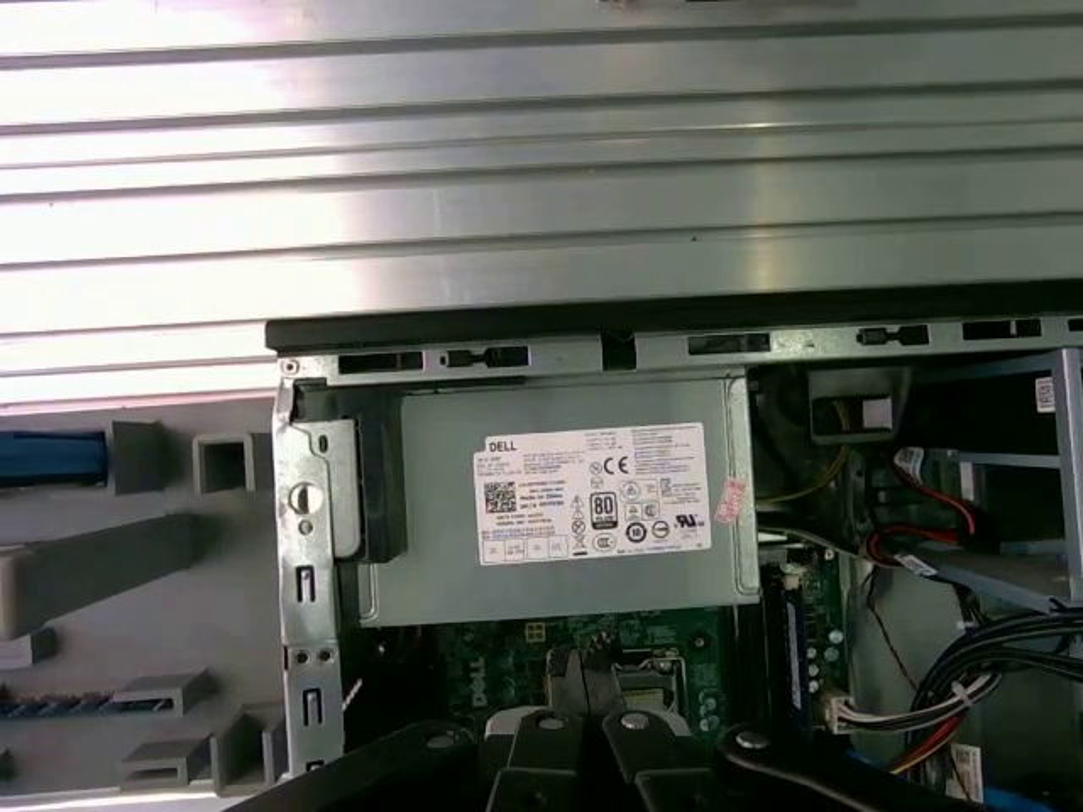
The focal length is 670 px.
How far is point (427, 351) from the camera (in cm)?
21.4
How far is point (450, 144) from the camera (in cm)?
38.4
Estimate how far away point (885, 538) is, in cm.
32.4
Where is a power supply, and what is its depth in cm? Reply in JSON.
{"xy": [557, 510], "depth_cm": 22.3}
